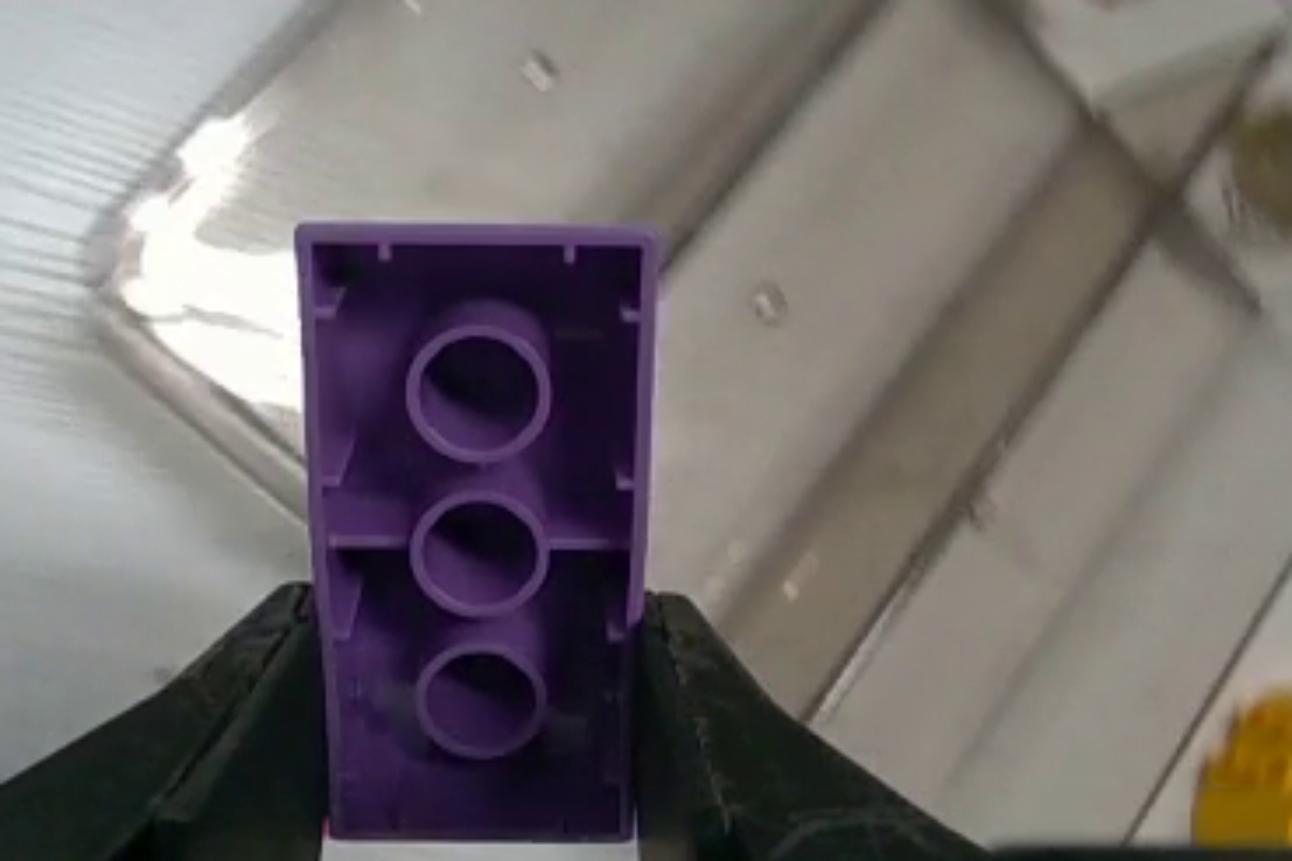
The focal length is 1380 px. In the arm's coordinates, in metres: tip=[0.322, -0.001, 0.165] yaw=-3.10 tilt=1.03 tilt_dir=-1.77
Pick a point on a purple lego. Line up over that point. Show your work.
Purple lego: pixel (477, 358)
Spot straight below the gripper: (484, 622)
Offset right in the image ≈ -0.005 m
Offset up in the image ≈ 0.027 m
Image right, in the arm's axes = (cos(yaw), sin(yaw)) = (cos(-3.10), sin(-3.10)) = (-0.999, -0.042)
Image up, in the arm's axes = (-sin(yaw), cos(yaw)) = (0.042, -0.999)
Move = offset right · image right + offset up · image up = -0.005 · (-0.999, -0.042) + 0.027 · (0.042, -0.999) = (0.006, -0.027) m
Goal = tip + move = (0.322, -0.001) + (0.006, -0.027) = (0.328, -0.028) m
Distance to move = √(0.006² + (-0.027)²) = 0.028 m
Lined up already (within 0.02 m)? 0.028 ≥ 0.02, so no
